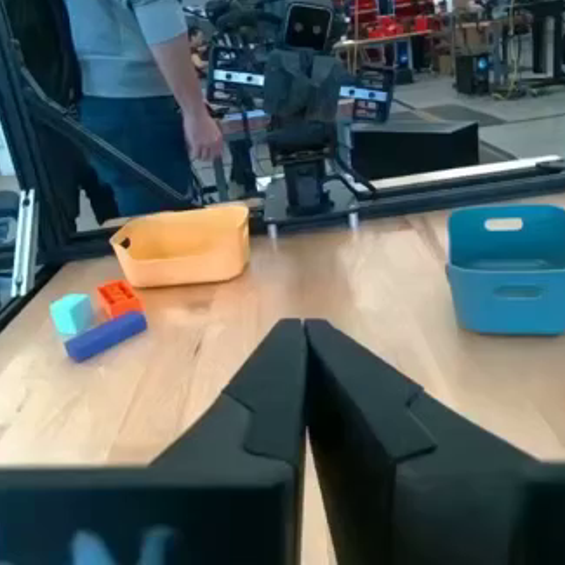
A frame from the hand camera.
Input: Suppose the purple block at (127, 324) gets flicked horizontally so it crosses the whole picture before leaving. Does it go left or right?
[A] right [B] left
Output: [A] right
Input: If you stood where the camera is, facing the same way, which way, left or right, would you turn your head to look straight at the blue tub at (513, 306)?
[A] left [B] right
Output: [B] right
